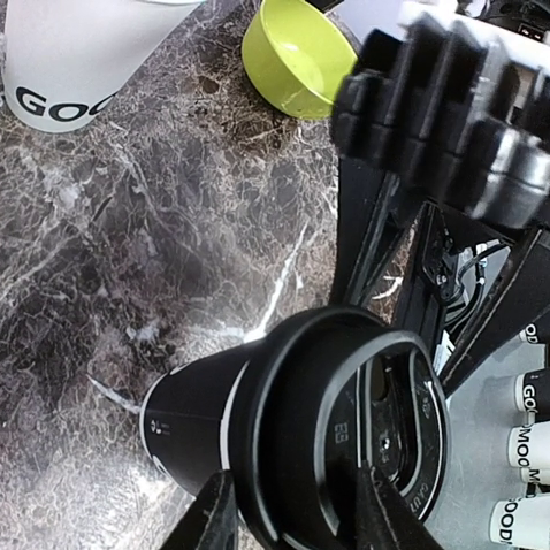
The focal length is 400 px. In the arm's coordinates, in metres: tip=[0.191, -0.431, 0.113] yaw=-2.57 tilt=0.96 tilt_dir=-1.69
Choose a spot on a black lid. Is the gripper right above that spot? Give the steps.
Black lid: at (297, 415)
Going straight down, the gripper lands at: (297, 486)
Gap right in the picture: about -0.006 m
Gap up in the picture: about 0.020 m
Picture right, in the arm's axes = (cos(yaw), sin(yaw)) = (cos(-2.57), sin(-2.57)) = (-0.841, -0.541)
Picture up, in the arm's axes = (-sin(yaw), cos(yaw)) = (0.541, -0.841)
Move = gap right * picture right + gap up * picture up = -0.006 * (-0.841, -0.541) + 0.020 * (0.541, -0.841) = (0.016, -0.014) m
Goal = tip + move = (0.191, -0.431) + (0.016, -0.014) = (0.207, -0.445) m
Length of the move = sqrt(0.016^2 + (-0.014)^2) = 0.021 m
Lined up (within 0.02 m)? 0.021 >= 0.02, so no
